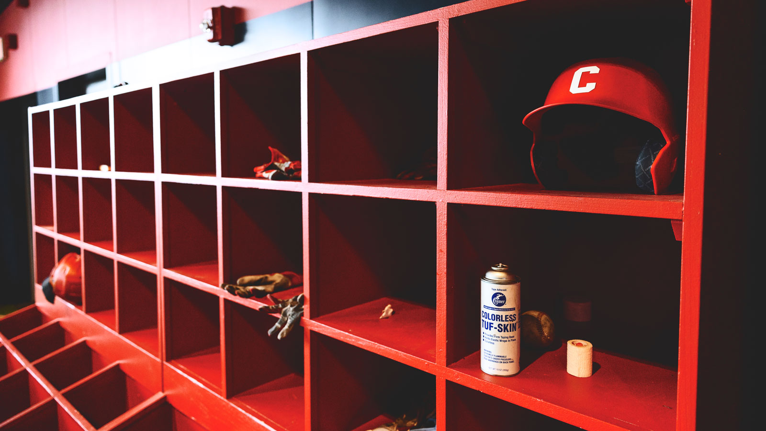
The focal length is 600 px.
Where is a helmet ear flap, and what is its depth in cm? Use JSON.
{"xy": [647, 163], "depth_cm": 93.5}
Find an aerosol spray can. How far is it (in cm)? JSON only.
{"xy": [500, 321], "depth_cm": 100.0}
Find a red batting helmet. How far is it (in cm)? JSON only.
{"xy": [622, 98], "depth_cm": 91.9}
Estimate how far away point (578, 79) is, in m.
0.959
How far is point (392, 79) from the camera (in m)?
1.411
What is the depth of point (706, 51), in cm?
76.5
